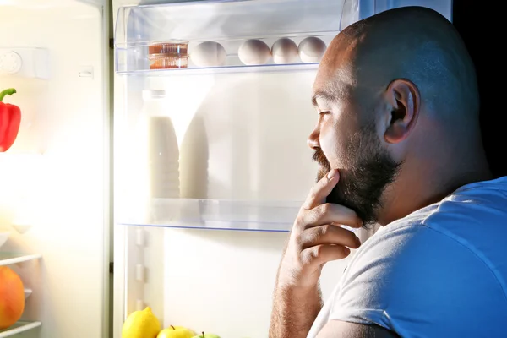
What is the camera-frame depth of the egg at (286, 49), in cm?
141.1
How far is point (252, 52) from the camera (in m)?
1.429
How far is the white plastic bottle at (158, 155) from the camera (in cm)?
152.1
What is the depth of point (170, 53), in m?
1.469
